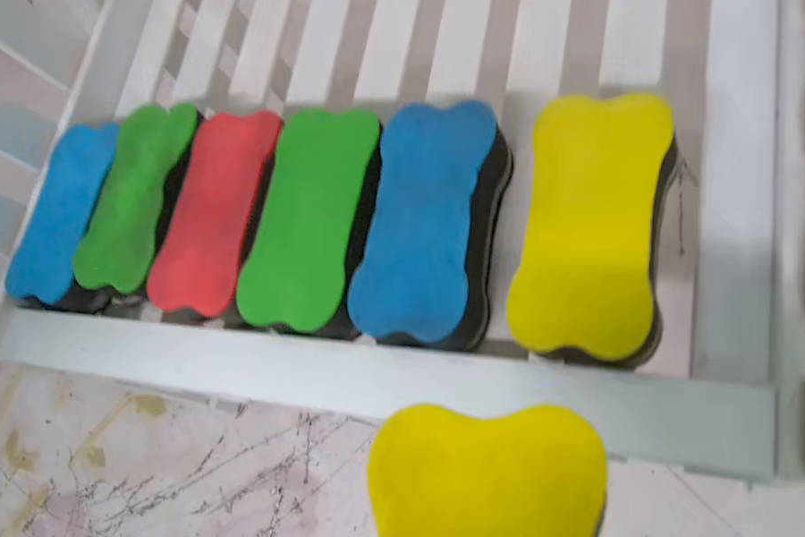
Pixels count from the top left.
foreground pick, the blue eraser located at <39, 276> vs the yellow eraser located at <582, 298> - The yellow eraser.
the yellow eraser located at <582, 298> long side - 7 cm.
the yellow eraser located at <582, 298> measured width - 3 cm.
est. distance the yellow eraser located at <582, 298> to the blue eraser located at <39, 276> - 21 cm.
